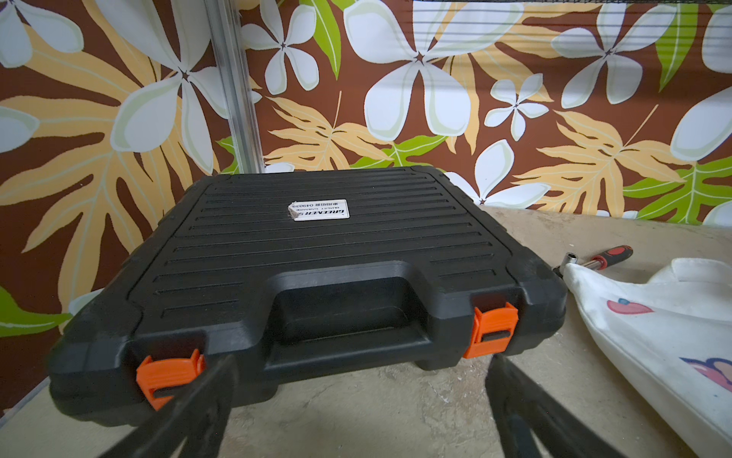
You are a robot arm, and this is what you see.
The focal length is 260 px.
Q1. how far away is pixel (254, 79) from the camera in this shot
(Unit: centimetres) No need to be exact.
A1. 47 centimetres

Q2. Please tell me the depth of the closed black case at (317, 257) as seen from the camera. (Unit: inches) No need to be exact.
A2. 9 inches

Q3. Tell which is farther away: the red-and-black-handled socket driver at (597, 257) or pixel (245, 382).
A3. the red-and-black-handled socket driver at (597, 257)

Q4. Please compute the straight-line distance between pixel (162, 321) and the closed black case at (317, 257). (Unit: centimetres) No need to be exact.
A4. 11 centimetres

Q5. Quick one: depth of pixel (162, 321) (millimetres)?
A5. 160 millimetres

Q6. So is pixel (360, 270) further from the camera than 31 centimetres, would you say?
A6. no

